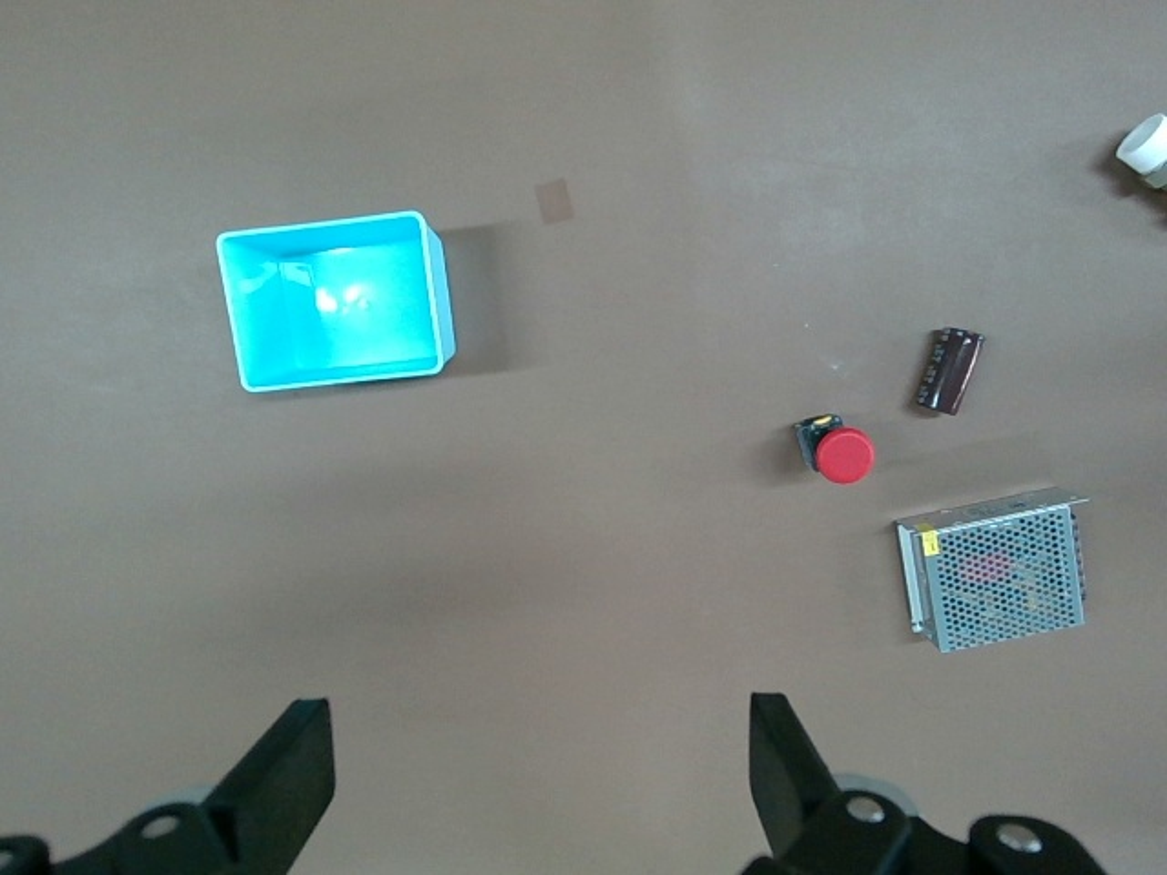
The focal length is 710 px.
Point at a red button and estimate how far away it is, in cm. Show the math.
Location: (845, 456)
Endpoints: (825, 476), (865, 436)
Size in the image = √((865 - 825)² + (476 - 436)²) = 57 px
Real size ≈ 3.7 cm
Depth = focal length × real size / size in the image = 710 × 3.7 / 57 = 46.1 cm
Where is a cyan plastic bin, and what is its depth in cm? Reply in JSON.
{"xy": [334, 301], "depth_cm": 54.4}
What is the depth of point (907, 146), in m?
0.510
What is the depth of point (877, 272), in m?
0.526
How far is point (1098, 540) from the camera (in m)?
0.554
